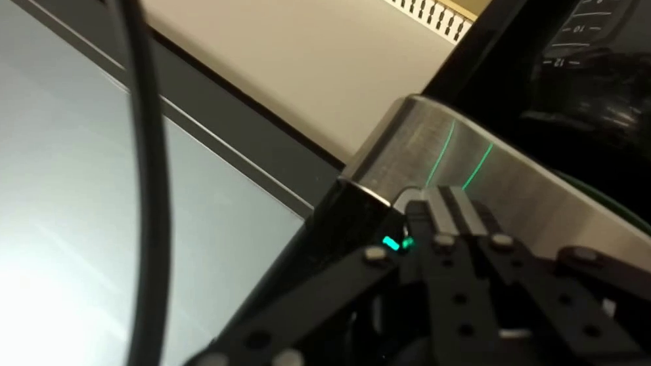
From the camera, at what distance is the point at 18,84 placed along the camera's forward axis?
0.744m

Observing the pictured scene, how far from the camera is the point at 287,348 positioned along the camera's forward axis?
0.092m

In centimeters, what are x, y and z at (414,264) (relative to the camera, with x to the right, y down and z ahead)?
(2.4, 2.1, 12.7)

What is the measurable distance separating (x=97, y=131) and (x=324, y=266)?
0.628m

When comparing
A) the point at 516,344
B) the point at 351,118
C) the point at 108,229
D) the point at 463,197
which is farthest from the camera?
the point at 108,229

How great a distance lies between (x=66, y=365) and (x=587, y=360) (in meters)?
0.748

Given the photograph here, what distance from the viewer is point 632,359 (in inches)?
3.05

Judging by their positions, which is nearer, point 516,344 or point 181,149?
point 516,344

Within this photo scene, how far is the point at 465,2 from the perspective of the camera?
56.0cm

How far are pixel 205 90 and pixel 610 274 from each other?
0.572 meters

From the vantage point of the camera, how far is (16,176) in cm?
72.9

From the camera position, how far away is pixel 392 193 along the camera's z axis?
18.5 centimetres

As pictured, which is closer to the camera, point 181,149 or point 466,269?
point 466,269

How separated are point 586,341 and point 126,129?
0.715m

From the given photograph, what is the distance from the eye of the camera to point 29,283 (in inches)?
27.64

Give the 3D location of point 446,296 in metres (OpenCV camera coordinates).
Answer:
(0.025, 0.023, 0.099)

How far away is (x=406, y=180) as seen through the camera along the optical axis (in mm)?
186

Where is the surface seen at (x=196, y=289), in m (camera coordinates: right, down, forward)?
(-0.164, 0.136, 0.630)

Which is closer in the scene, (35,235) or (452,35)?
(452,35)

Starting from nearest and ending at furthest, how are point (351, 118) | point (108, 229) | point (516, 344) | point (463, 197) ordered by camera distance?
1. point (516, 344)
2. point (463, 197)
3. point (351, 118)
4. point (108, 229)

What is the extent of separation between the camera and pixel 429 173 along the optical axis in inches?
7.25

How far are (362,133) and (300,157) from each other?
8.0cm

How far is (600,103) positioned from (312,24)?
462mm
